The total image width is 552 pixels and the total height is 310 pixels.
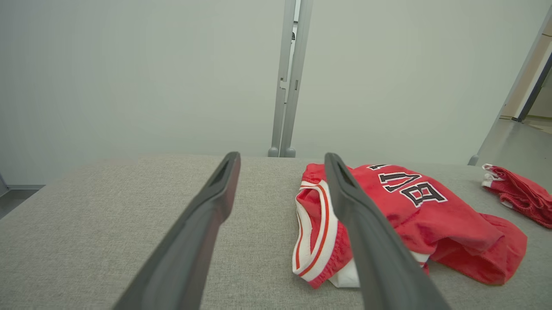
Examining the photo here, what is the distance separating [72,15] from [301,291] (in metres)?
0.859

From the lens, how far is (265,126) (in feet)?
2.575

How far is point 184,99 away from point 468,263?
77.0cm

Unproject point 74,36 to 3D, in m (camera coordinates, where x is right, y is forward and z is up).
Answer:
(-0.580, 0.573, 0.320)

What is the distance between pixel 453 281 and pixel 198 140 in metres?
0.752

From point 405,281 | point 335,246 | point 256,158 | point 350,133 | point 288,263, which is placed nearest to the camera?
point 405,281

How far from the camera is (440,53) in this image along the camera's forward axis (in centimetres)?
74.7

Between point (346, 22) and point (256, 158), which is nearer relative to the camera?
point (256, 158)

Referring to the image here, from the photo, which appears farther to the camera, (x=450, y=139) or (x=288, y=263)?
(x=450, y=139)

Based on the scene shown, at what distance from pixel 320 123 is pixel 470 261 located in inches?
24.27

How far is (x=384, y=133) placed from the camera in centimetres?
86.7

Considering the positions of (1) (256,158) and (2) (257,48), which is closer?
(1) (256,158)

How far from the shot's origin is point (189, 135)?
759 millimetres

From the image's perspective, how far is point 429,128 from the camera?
888mm

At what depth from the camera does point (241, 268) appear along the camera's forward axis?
0.234m

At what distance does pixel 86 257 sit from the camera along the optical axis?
22.6 centimetres

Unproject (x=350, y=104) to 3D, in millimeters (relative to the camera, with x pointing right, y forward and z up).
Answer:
(284, 790, 162)

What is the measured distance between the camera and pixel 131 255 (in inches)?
9.22

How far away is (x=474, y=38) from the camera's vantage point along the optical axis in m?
0.737

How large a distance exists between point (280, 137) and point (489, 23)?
875mm

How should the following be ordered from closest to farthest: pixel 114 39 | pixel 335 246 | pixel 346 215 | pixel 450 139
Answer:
1. pixel 346 215
2. pixel 335 246
3. pixel 114 39
4. pixel 450 139

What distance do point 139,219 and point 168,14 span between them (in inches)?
22.97

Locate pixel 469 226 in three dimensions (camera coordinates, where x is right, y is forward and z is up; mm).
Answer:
(215, 222, -88)
